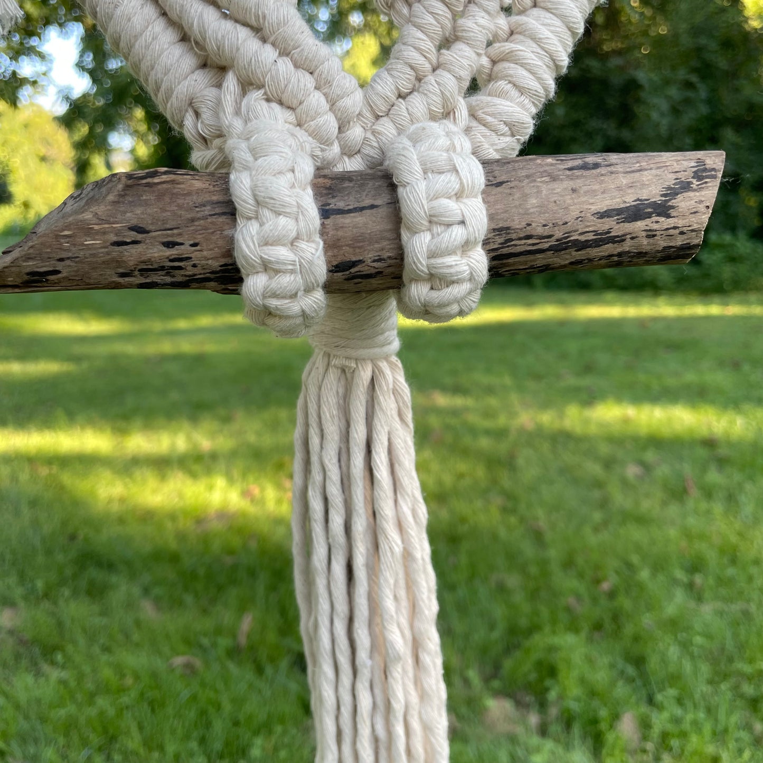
End to end, the macrame knot at [273, 212] spans about 6 cm.
Width-wise, the macrame knot at [273, 212] comes in at 2 cm.
By my estimate, the macrame knot at [273, 212] is 24 cm from the camera.
